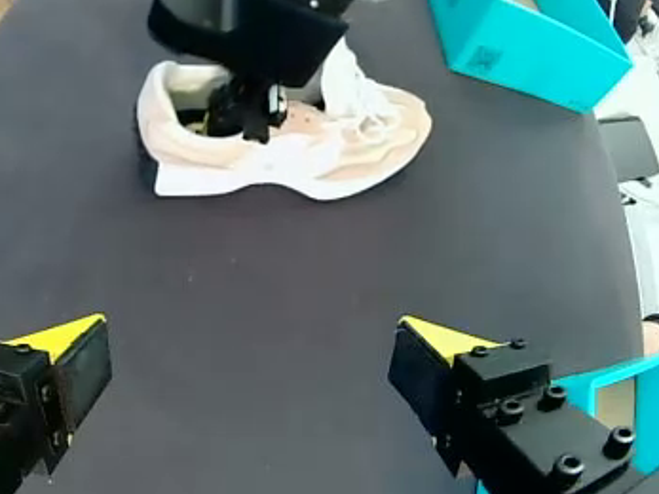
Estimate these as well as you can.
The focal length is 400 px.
The shoe seen at 310,145 lies at a distance from point 452,122 of about 23.7 centimetres.
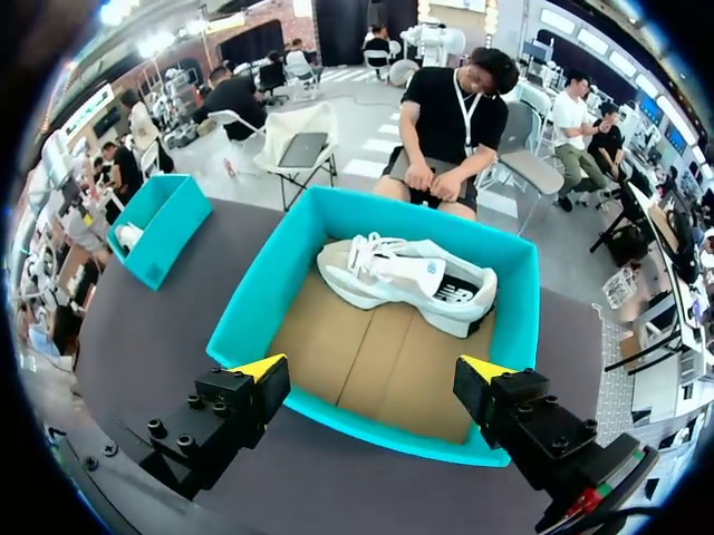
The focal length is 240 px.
Point 503,387 lies at a distance from the shoe seen at 408,279 of about 22.7 centimetres.
